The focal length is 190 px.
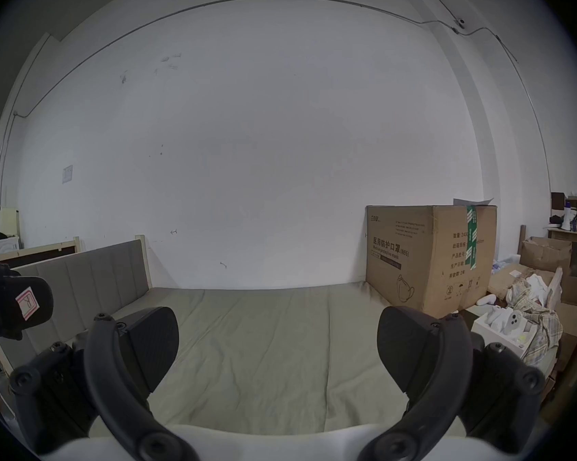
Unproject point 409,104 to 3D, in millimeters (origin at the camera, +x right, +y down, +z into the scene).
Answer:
(972, -967, 1124)

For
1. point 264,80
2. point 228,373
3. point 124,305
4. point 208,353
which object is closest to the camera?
point 228,373

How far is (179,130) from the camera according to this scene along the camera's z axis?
3.466ft

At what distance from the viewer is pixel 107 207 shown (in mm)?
1059

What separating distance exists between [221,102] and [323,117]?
0.69 meters

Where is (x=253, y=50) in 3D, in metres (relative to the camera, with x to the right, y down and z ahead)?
(-0.243, -1.358, 1.020)

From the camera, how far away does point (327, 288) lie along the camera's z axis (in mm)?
1153

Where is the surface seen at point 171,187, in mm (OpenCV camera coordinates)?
(-761, -276, 1097)

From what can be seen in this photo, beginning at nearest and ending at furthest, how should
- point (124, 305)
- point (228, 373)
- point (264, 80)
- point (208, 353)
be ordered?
point (228, 373)
point (208, 353)
point (124, 305)
point (264, 80)

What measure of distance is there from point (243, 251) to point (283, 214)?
0.34 m

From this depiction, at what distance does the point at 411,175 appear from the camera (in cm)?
119.0

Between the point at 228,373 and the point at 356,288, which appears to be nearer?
the point at 228,373

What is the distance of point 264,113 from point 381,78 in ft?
3.23

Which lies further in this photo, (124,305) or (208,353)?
(124,305)

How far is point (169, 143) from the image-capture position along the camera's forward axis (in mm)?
1061

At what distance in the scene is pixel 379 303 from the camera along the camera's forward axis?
893 mm

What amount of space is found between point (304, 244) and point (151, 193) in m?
1.09

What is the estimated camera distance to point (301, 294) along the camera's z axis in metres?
1.08

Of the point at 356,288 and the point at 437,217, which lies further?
the point at 356,288

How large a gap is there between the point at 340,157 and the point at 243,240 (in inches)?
31.60

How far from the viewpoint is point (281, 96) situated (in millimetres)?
1081

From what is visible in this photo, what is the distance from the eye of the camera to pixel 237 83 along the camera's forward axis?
3.440 feet

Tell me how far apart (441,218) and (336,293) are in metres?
0.70
